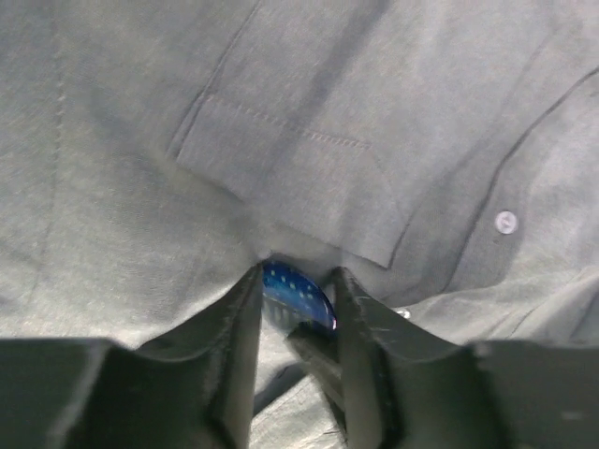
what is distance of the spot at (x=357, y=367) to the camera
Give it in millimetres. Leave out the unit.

75

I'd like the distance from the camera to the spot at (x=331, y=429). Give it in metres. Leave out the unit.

0.221

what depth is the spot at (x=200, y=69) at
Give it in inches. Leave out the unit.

3.7

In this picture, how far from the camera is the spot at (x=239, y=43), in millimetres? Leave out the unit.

95

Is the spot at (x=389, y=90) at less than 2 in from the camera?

No.

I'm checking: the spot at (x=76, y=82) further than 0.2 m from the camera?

No.

